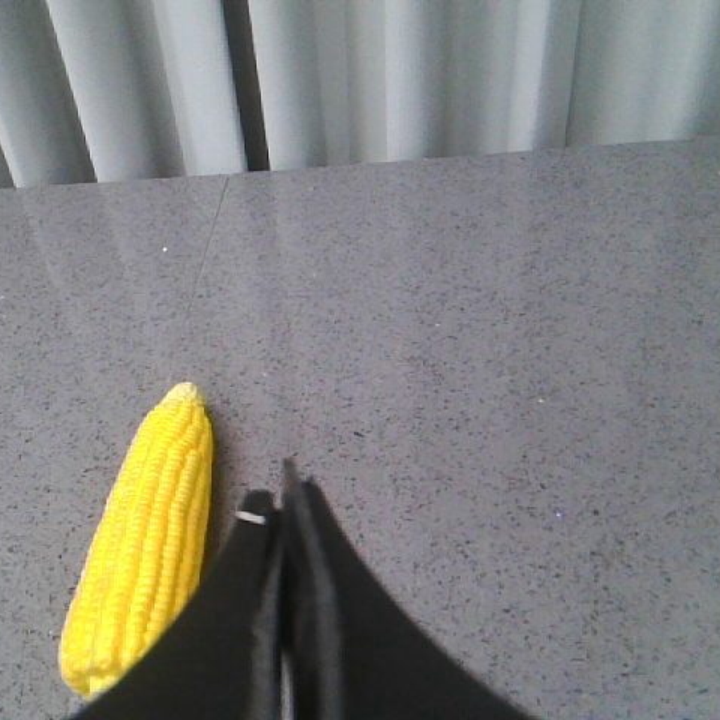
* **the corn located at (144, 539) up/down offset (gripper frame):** down 12.1 cm
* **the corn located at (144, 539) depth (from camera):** 32.0 cm
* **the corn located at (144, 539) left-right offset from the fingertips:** left 6.0 cm
